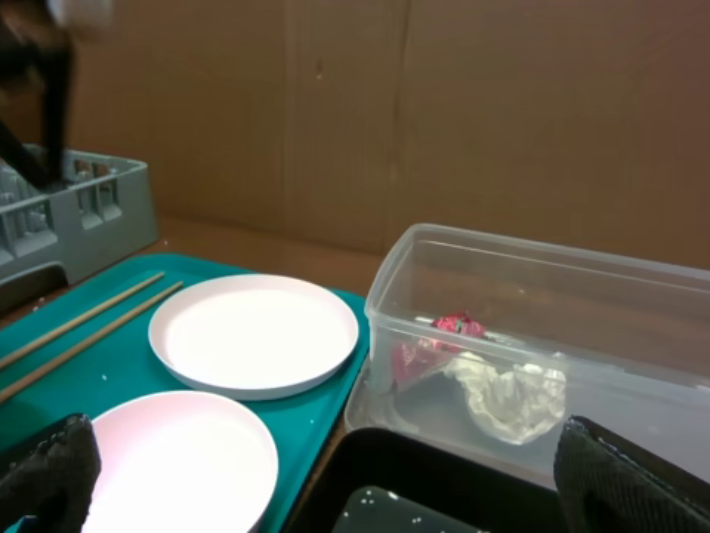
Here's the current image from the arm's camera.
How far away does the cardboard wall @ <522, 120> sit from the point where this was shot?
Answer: 53.8 cm.
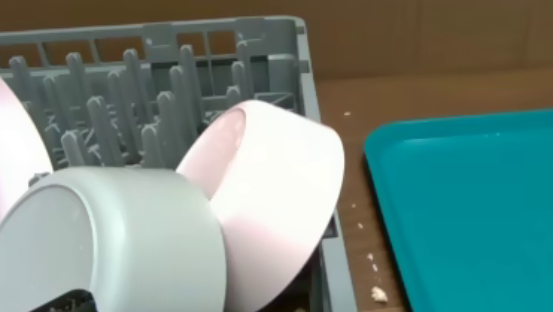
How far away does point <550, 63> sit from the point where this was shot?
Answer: 59.7 cm.
